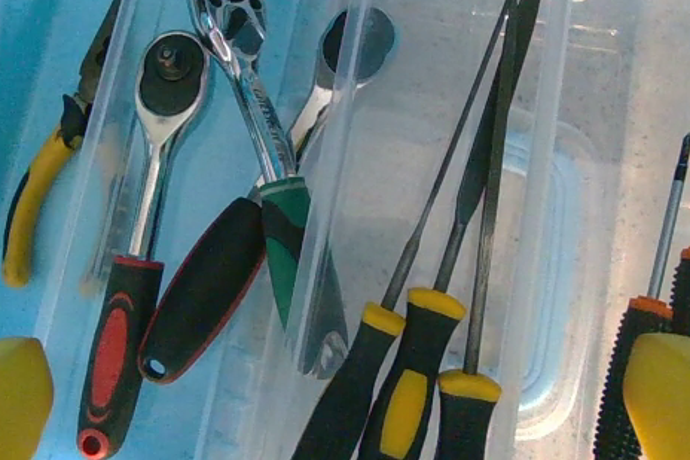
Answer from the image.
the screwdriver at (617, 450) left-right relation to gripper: right
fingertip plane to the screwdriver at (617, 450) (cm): 3
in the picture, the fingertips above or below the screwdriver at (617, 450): above
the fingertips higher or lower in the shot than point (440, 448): higher
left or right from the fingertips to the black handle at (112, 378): left
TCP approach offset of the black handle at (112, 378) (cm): 7
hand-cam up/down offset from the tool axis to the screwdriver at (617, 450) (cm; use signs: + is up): -7
